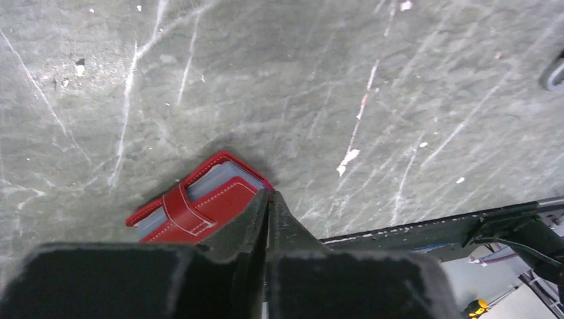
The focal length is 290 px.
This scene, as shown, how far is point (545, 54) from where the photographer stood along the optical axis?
25.2cm

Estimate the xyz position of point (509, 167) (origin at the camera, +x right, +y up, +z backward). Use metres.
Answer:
(0.290, -0.007, -0.360)

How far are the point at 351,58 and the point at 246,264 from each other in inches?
7.12

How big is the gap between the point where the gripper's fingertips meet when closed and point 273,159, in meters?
0.10

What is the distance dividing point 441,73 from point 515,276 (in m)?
0.74

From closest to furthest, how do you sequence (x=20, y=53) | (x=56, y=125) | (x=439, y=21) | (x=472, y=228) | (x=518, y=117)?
(x=20, y=53) → (x=56, y=125) → (x=439, y=21) → (x=518, y=117) → (x=472, y=228)

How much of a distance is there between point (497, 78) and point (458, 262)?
39.6 cm

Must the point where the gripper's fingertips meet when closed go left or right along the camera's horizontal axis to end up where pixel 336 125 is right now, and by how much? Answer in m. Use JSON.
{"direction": "right", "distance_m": 0.052}

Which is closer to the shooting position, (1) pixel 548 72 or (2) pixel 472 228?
(1) pixel 548 72

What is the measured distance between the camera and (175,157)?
217 millimetres

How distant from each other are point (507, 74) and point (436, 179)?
128 mm

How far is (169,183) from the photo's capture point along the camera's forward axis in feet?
0.76

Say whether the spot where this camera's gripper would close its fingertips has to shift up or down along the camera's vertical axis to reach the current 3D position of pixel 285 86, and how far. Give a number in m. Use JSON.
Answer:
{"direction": "up", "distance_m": 0.071}

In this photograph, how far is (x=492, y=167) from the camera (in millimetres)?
350

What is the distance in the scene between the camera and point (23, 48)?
149 millimetres

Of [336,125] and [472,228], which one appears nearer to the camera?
[336,125]

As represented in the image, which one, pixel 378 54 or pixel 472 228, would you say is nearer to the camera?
pixel 378 54

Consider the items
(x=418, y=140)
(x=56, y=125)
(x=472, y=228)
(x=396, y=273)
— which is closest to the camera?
(x=396, y=273)

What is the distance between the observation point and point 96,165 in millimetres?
203

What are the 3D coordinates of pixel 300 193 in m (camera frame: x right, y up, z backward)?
(0.019, -0.032, -0.283)

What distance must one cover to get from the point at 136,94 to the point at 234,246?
144 millimetres

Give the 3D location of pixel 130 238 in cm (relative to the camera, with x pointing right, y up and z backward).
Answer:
(-13.7, -7.0, -26.0)

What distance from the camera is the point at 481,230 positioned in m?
0.44

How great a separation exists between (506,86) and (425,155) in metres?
0.09

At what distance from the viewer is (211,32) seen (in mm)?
168

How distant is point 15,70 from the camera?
0.15 m

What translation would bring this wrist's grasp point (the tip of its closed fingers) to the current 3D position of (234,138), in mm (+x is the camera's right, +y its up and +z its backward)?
(-30, 35, -71)
